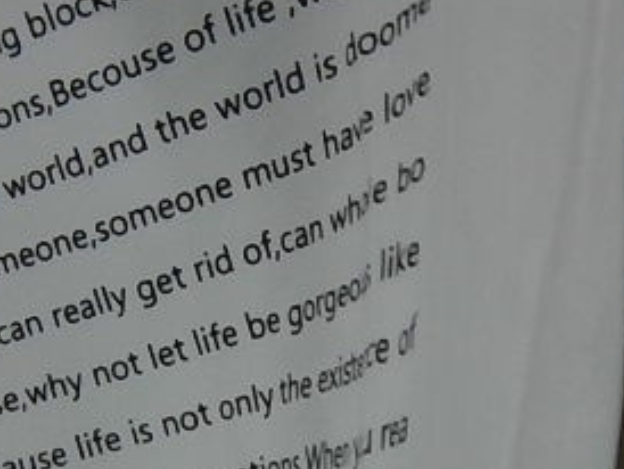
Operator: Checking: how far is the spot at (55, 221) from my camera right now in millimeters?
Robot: 296 millimetres, roughly.
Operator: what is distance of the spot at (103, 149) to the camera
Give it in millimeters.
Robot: It's roughly 292 millimetres from the lens.
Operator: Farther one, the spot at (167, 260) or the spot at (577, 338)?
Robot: The spot at (167, 260) lies farther out.
